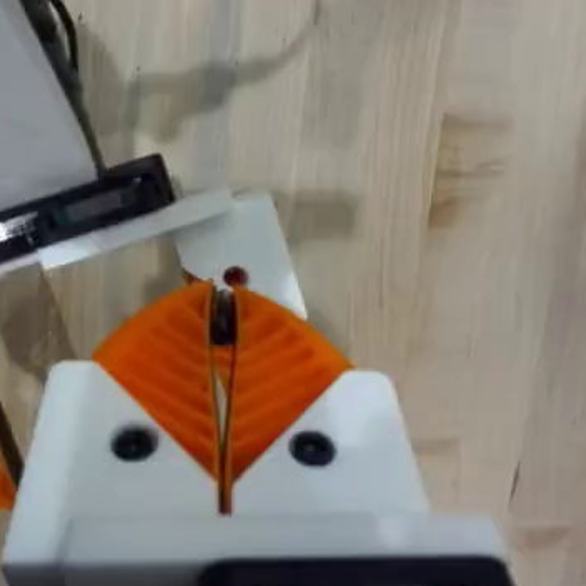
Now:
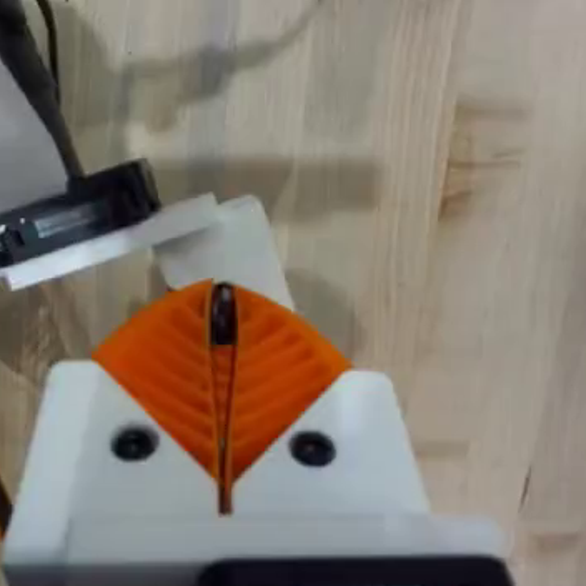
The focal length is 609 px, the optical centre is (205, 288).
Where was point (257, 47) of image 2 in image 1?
[257, 63]
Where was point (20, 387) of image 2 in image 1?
[29, 383]
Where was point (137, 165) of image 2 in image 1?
[158, 157]
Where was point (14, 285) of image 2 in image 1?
[46, 266]
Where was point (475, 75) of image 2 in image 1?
[460, 91]
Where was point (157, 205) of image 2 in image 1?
[174, 197]
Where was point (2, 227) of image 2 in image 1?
[36, 212]
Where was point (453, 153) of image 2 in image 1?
[441, 164]
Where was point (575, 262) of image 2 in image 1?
[556, 265]
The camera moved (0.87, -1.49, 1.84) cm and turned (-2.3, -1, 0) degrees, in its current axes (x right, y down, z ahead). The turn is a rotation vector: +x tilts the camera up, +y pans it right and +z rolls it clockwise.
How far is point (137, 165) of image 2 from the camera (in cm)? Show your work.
Match in image 1: (158, 157)
Lens distortion: small
With the camera's turn undone = (158, 157) rotated by (2.3, 1, 0) degrees = (168, 131)
Shift in y = 131 - 165 = -34 px
Pixels from centre = 131 - 288 = -157 px
Depth = (focal length * move down - pixels from centre * move ahead) / shift = (609 * (-1.49) - (-157) * 1.84) / (-34) = (-907.41 - (-288.88)) / (-34) = -618.53 / (-34) = 18.2 cm
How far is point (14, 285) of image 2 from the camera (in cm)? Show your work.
Match in image 1: (46, 266)
Lens distortion: small
With the camera's turn undone = (46, 266) rotated by (2.3, 1, 0) degrees = (57, 242)
Shift in x = 57 - 14 = 43 px
Pixels from centre = 57 - 205 = -148 px
Depth = (focal length * move right - pixels from centre * move ahead) / shift = (609 * 0.87 - (-148) * 1.84) / 43 = (529.83 - (-272.32)) / 43 = 802.15 / 43 = 18.7 cm
